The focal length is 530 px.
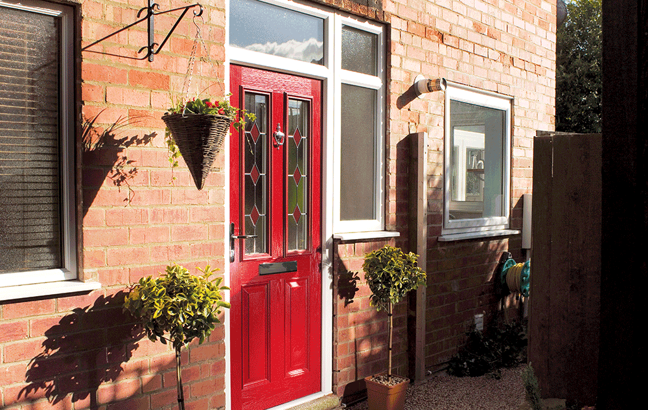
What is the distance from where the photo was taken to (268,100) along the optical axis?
376 centimetres

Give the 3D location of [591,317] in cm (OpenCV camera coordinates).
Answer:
(180, 75, 356)

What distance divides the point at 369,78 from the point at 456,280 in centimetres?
224

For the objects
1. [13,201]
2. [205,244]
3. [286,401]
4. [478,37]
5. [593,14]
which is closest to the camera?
[13,201]

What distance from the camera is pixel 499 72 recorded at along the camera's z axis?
5.78 m

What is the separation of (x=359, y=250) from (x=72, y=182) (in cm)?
226

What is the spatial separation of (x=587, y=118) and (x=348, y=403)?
1315 centimetres

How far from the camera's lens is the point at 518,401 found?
176 inches

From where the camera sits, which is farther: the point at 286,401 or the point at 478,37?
the point at 478,37

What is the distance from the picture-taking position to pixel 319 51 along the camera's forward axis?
4.12m

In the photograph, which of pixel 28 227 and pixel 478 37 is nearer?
pixel 28 227

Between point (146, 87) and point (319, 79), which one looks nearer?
point (146, 87)

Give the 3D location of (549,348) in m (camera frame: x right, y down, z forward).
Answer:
(1.59, 1.01, 3.75)

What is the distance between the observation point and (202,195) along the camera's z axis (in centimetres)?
331

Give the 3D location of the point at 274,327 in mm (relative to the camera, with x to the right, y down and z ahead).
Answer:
(-357, 882, 3828)

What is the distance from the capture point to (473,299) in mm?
5590

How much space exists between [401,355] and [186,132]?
118 inches

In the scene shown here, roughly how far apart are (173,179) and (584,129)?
46.8 feet

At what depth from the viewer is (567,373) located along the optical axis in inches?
144

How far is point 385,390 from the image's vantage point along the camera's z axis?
4.00 meters

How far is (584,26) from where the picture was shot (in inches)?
622

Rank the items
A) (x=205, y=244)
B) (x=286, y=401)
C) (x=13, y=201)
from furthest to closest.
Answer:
(x=286, y=401), (x=205, y=244), (x=13, y=201)

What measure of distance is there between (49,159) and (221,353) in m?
1.57
